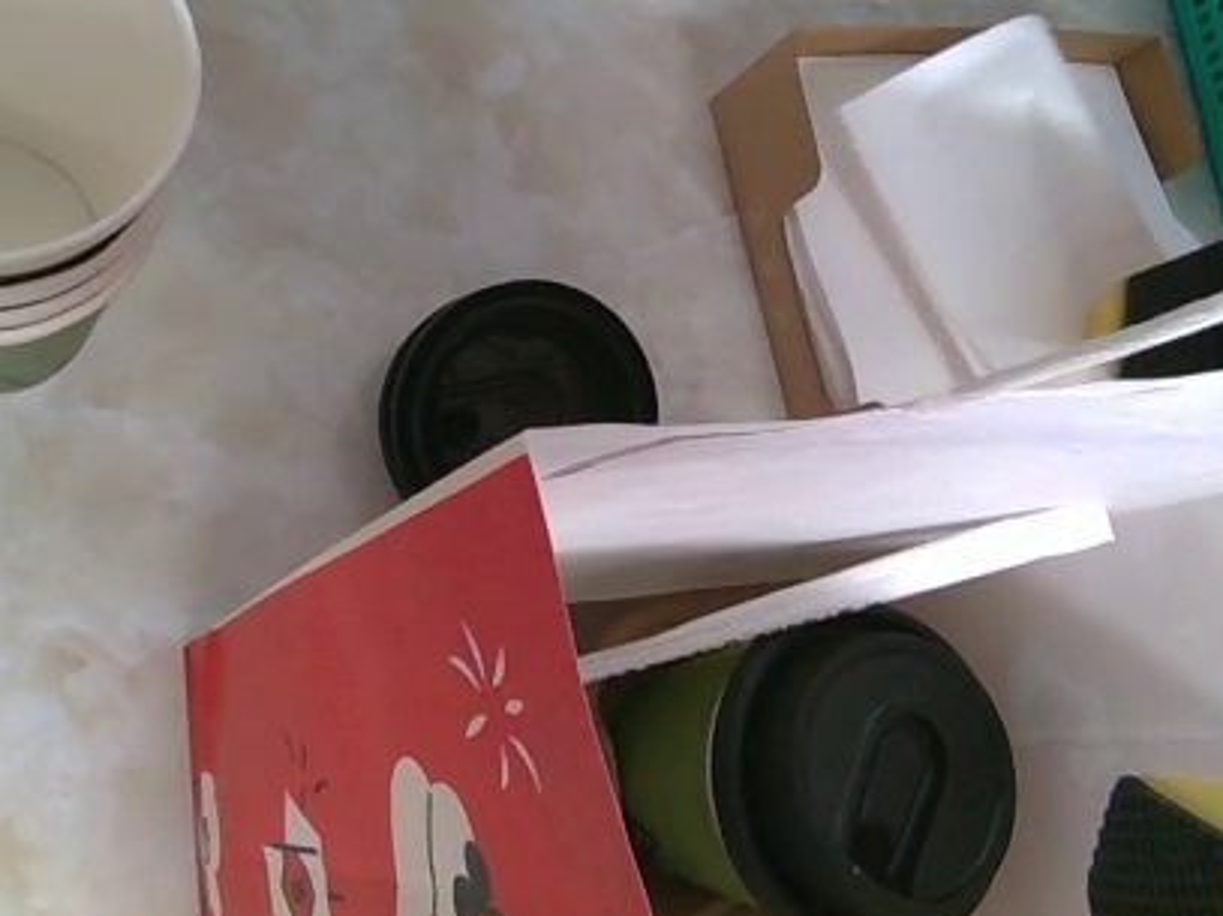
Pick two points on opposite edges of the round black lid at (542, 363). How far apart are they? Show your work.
Actual size: about 8.7 cm
Opposite edges: (380, 413), (633, 336)
Apparent size = sqrt((633 - 380)^2 + (413 - 336)^2) = 264 px
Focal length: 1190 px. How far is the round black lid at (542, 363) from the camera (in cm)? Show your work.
Depth = focal length * actual size / apparent size = 1190 * 8.7 / 264 = 39.2 cm
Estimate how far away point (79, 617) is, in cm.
35.0
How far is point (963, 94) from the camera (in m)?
0.44
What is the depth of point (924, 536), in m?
0.29
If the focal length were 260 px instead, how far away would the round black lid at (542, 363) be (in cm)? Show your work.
Depth = focal length * actual size / apparent size = 260 * 8.7 / 264 = 8.6 cm
